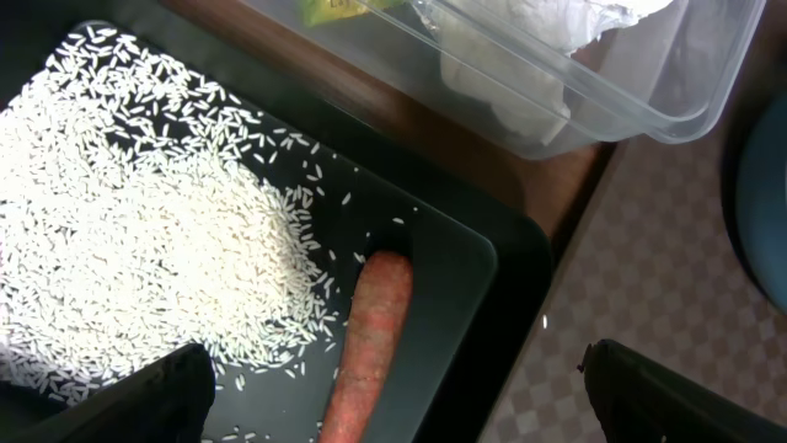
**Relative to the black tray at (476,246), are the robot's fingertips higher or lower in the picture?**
The robot's fingertips are lower in the picture.

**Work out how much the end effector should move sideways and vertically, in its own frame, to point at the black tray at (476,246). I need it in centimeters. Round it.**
It's 5 cm to the right and 4 cm down in the gripper's frame.

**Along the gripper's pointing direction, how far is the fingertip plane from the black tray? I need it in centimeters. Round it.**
The black tray is 12 cm ahead.

